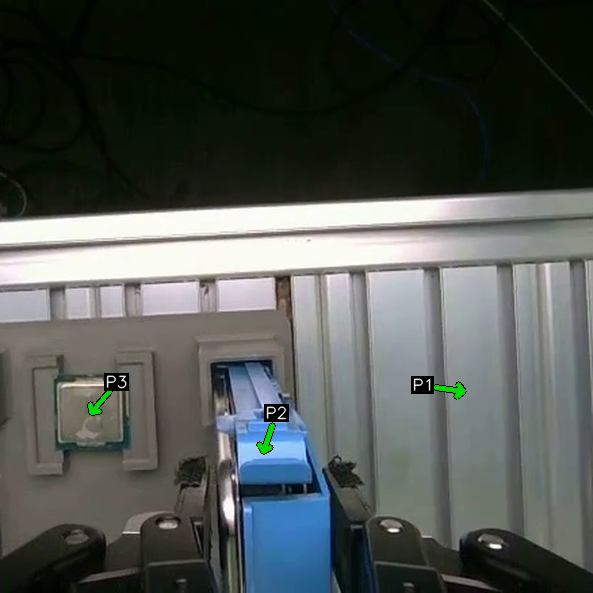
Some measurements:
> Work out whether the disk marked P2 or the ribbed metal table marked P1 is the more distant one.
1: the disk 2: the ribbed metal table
2
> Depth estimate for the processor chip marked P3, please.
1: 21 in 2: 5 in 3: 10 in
3
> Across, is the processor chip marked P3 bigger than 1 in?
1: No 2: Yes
2
